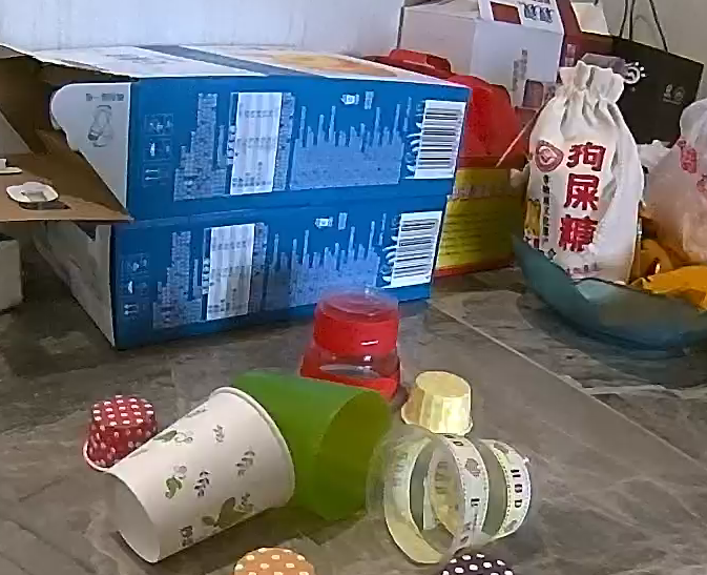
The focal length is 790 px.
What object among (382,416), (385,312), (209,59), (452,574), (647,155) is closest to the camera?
(452,574)

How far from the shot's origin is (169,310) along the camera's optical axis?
57.4cm

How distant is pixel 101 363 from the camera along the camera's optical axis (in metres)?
0.544

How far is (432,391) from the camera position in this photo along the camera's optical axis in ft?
1.666

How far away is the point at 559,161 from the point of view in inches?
25.63

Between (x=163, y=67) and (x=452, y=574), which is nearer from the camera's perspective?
(x=452, y=574)

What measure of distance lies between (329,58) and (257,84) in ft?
0.783

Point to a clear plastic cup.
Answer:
(449,490)

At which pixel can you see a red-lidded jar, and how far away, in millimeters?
(352,342), 504 millimeters

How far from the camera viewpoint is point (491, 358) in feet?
2.054

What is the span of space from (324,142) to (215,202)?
0.097m

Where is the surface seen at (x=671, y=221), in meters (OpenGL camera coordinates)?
(0.290, 0.070, -0.681)

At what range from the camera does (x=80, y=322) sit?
1.976 feet

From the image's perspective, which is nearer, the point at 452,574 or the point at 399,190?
the point at 452,574

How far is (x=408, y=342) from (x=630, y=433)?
0.194m

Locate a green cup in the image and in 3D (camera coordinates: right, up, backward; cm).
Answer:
[330,438], at (-1.2, -7.6, -39.0)

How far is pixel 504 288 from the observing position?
2.536ft

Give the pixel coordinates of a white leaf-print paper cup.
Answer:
(202,473)

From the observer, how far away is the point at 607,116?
65.4 cm

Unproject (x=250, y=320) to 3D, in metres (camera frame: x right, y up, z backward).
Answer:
(-0.081, -0.025, -0.620)

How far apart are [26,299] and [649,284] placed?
0.517 metres
